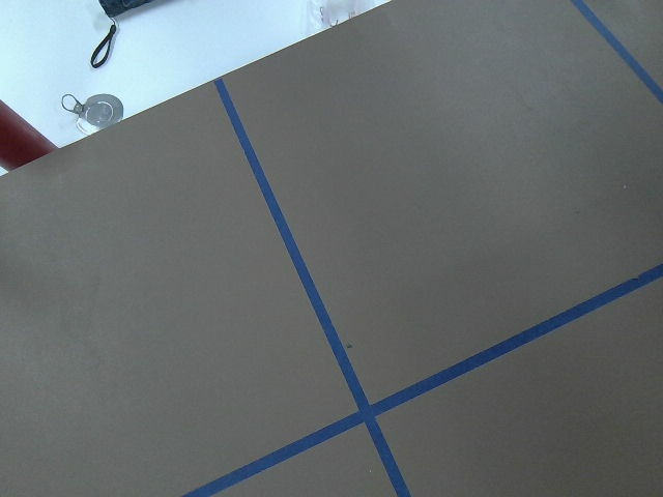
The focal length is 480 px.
- The spot at 343,90 closer than the spot at 244,401?
- No
- Estimate the distance between the camera and the spot at 558,168.
- 47.3 centimeters
- Is it more than 20 centimeters from the camera to the spot at 489,447?
- Yes
- Give me the depth of the spot at 407,416.
- 41.5 centimeters
- Estimate how far from the lens the spot at 266,409 is.
- 43.0 centimeters
